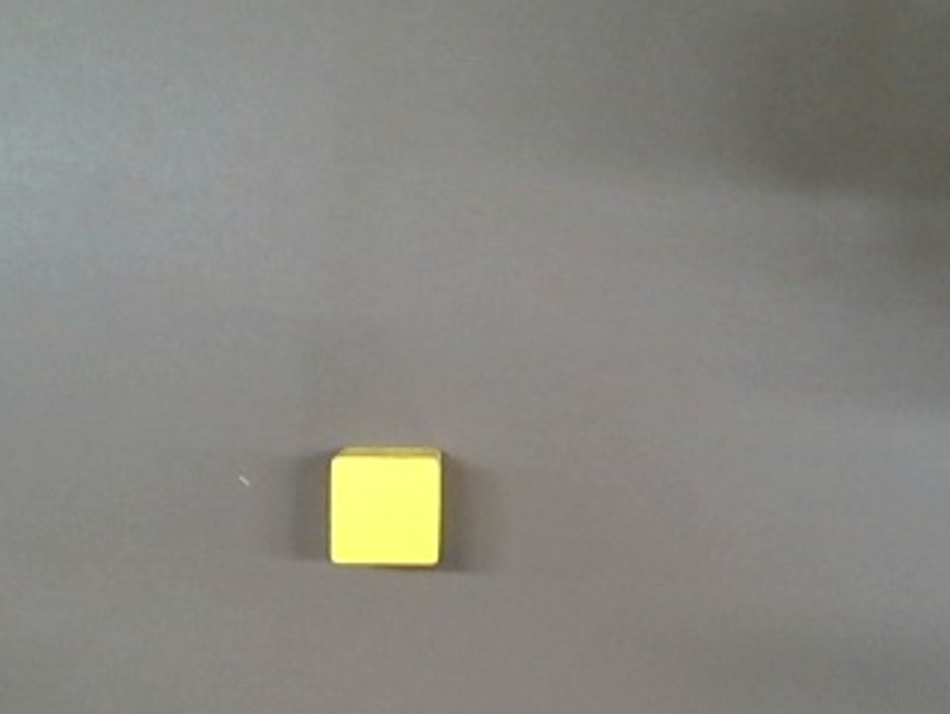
Prompt: More than 0.8 inches wide: is that true of the yellow block?
a: Yes b: No
Response: a

Prompt: distance from camera to the yellow block?
a: 29.7 inches b: 20.5 inches
Response: b

